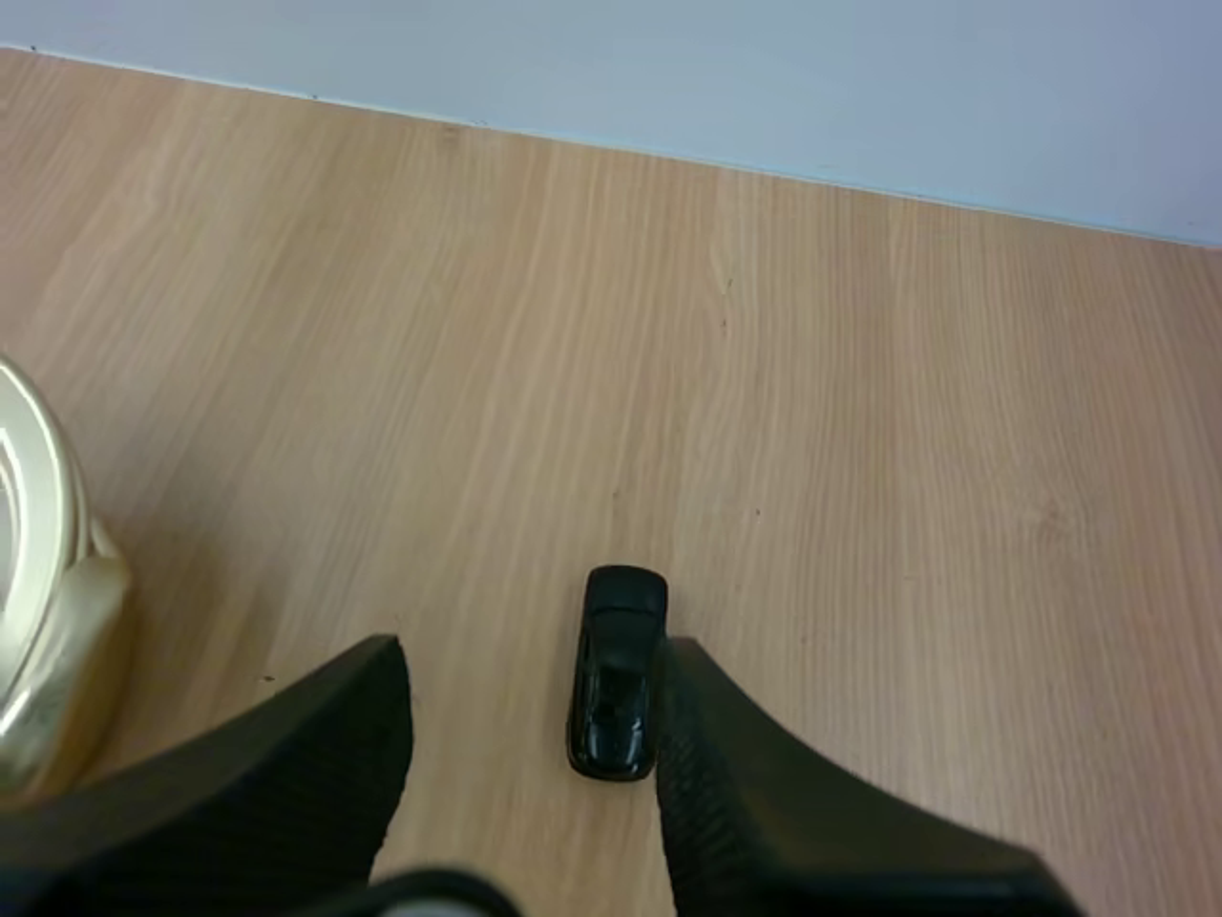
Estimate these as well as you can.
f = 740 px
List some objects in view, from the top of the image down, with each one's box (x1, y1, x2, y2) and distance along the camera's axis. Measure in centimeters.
1. gold metal container: [0, 357, 132, 806], 14.9 cm
2. black toy car: [567, 565, 668, 781], 21.7 cm

